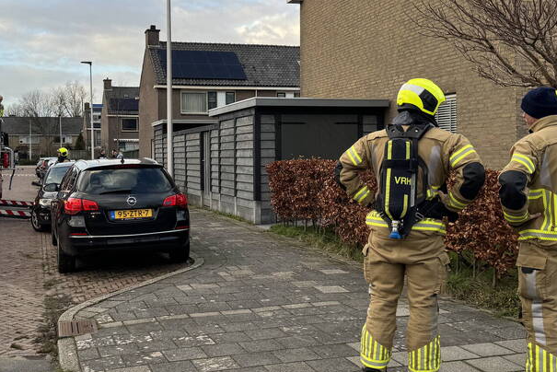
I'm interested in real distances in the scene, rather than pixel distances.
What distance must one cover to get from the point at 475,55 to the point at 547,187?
26.8 ft

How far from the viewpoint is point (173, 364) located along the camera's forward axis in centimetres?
463

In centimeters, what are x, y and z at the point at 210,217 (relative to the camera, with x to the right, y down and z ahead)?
(-160, 74, 1535)

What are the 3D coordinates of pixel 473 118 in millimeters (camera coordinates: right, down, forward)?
(3340, -1179, 11814)

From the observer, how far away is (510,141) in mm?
10891

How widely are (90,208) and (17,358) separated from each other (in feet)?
11.0

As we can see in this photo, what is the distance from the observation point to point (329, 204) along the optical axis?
9.99 m

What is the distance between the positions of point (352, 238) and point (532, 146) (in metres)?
5.40

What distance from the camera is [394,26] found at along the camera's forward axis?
46.3 ft

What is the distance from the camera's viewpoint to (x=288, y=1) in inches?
741

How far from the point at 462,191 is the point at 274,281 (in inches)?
160

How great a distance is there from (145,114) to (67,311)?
3475cm

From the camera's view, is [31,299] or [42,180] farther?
[42,180]

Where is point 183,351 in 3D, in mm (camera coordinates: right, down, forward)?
(-710, 1231, 4928)

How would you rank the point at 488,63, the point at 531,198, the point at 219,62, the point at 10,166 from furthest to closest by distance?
the point at 219,62, the point at 10,166, the point at 488,63, the point at 531,198

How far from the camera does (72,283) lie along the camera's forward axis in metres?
7.84

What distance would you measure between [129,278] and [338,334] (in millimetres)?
3491

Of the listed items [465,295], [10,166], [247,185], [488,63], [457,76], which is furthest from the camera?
[10,166]

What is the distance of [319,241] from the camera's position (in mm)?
10273

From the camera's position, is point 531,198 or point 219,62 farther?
point 219,62

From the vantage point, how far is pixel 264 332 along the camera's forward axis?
5450 mm

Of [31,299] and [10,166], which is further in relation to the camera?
[10,166]

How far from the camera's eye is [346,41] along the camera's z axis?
16.2 meters
